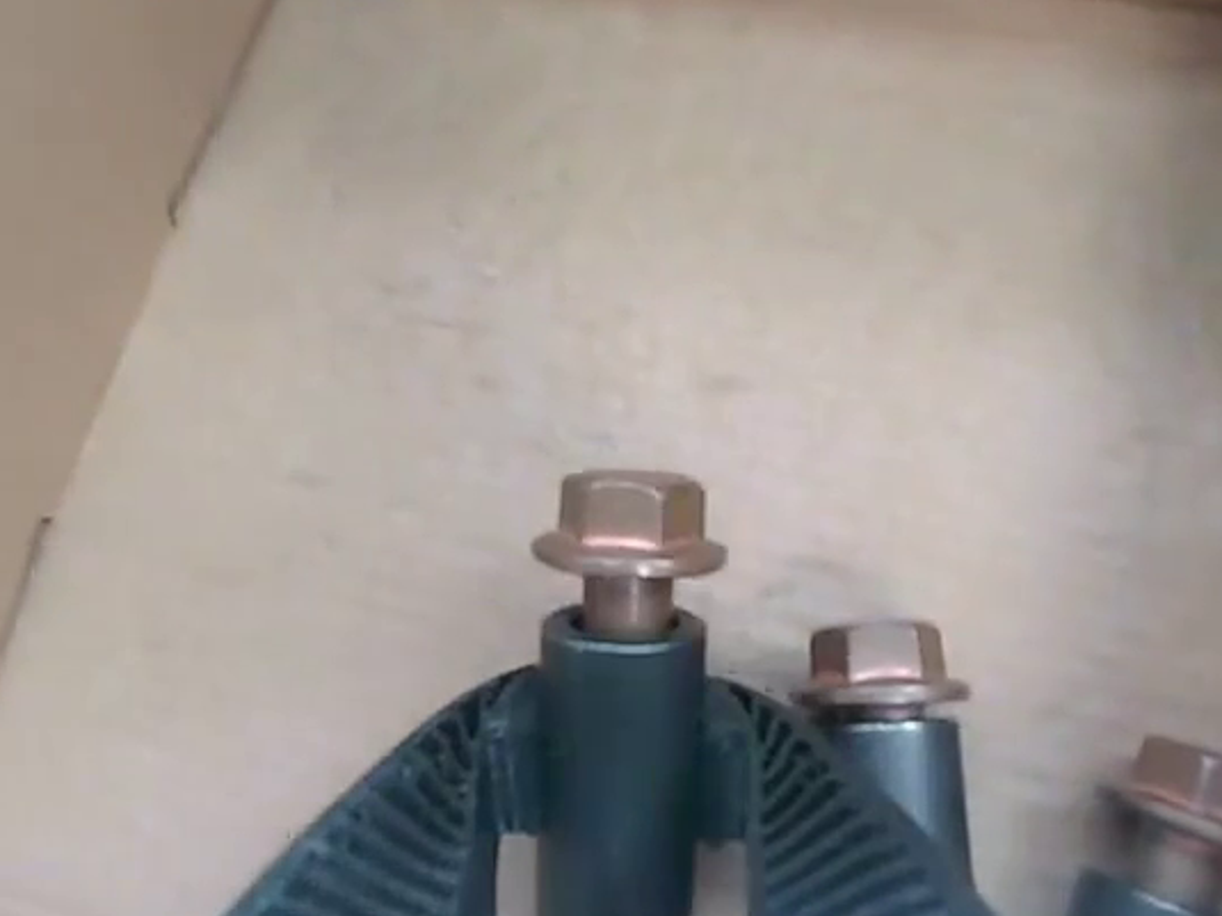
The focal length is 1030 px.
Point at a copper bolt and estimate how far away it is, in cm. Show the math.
Position in the image: (629, 531)
Endpoints: (629, 471), (629, 638)
Size in the image = 638 - 471 = 167 px
Physical size ≈ 1.8 cm
Distance from the camera = focal length × physical size / size in the image = 1030 × 1.8 / 167 = 11.1 cm
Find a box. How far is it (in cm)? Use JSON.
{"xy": [1010, 279], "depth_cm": 15.8}
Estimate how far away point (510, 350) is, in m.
0.17
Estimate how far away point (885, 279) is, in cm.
16.1
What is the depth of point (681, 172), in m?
0.17
